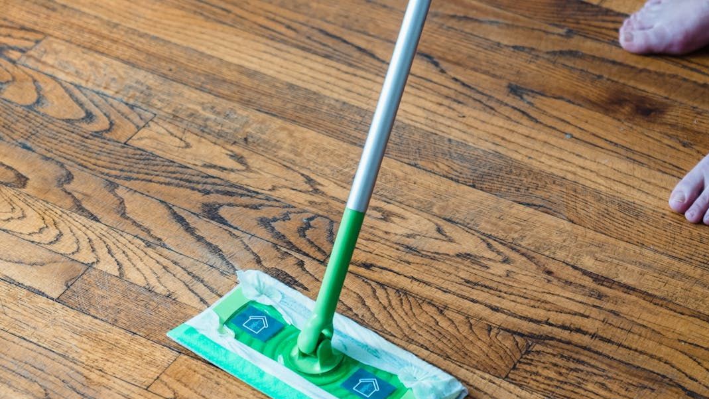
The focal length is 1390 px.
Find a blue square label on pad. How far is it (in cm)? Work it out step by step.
Position in the image: (369, 387)
Opposite edges: (346, 379), (391, 392)
Apparent size = √((391 − 346)² + (392 − 379)²) = 47 px
True size ≈ 4.3 cm
Depth = focal length × true size / apparent size = 1390 × 4.3 / 47 = 127.2 cm
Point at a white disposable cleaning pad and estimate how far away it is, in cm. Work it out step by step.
Position in the image: (341, 342)
Opposite edges: (195, 316), (465, 395)
Apparent size = √((465 − 195)² + (395 − 316)²) = 281 px
True size ≈ 26.2 cm
Depth = focal length × true size / apparent size = 1390 × 26.2 / 281 = 129.6 cm
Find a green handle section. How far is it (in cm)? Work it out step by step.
Position in the image: (331, 284)
Opposite edges: (308, 352), (355, 210)
Apparent size = √((355 − 308)² + (352 − 210)²) = 150 px
True size ≈ 13.4 cm
Depth = focal length × true size / apparent size = 1390 × 13.4 / 150 = 124.2 cm
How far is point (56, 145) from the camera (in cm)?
152.9
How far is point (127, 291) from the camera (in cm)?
135.1
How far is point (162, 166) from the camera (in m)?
1.510
